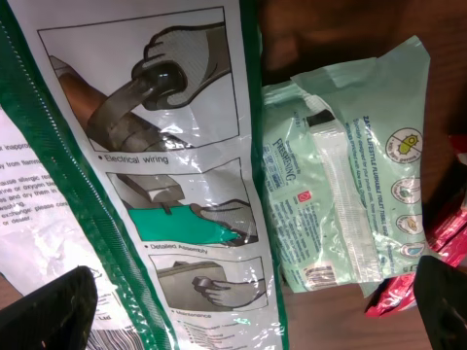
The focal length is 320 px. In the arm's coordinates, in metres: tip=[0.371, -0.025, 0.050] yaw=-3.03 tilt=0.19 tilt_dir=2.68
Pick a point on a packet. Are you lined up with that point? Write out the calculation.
Packet: at (96, 174)
Going straight down, the gripper lands at: (235, 223)
Error right in the image ≈ -0.049 m
Error up in the image ≈ 0.020 m
Image right, in the arm's axes = (cos(yaw), sin(yaw)) = (cos(-3.03), sin(-3.03)) = (-0.994, -0.111)
Image up, in the arm's axes = (-sin(yaw), cos(yaw)) = (0.111, -0.994)
Move = error right × image right + error up × image up = -0.049 × (-0.994, -0.111) + 0.020 × (0.111, -0.994) = (0.051, -0.014) m
Target = tip + move = (0.371, -0.025) + (0.051, -0.014) = (0.422, -0.039) m
Distance to move = √(0.051² + (-0.014)²) = 0.053 m
Lined up (within 0.02 m)? 0.053 ≥ 0.02, so no
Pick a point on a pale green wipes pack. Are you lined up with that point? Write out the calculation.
Pale green wipes pack: at (366, 91)
Going straight down, the gripper lands at: (235, 223)
Error right in the image ≈ 0.048 m
Error up in the image ≈ 0.047 m
Image right, in the arm's axes = (cos(yaw), sin(yaw)) = (cos(-3.03), sin(-3.03)) = (-0.994, -0.111)
Image up, in the arm's axes = (-sin(yaw), cos(yaw)) = (0.111, -0.994)
Move = error right × image right + error up × image up = 0.048 × (-0.994, -0.111) + 0.047 × (0.111, -0.994) = (-0.042, -0.052) m
Target = tip + move = (0.371, -0.025) + (-0.042, -0.052) = (0.329, -0.077) m
Distance to move = √((-0.042)² + (-0.052)²) = 0.067 m
Lined up (within 0.02 m)? 0.067 ≥ 0.02, so no
